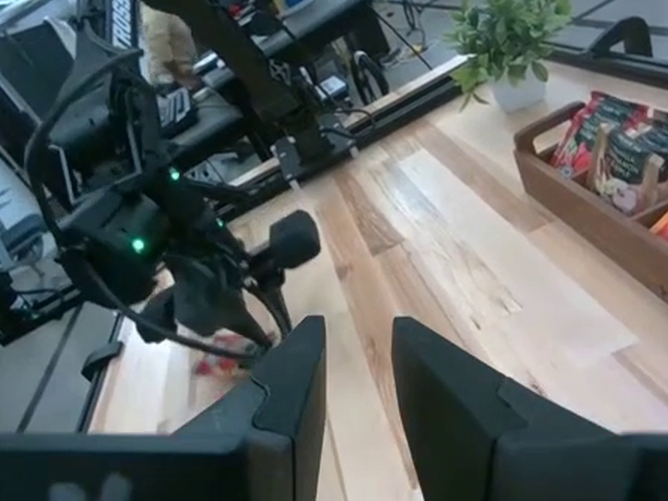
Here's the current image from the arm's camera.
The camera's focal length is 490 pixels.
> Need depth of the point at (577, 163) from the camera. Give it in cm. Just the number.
41.0
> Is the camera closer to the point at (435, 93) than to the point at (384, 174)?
No
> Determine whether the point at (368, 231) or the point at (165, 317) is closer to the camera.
point at (165, 317)
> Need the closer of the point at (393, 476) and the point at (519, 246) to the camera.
point at (393, 476)
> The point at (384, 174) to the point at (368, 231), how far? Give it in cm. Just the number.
12.6
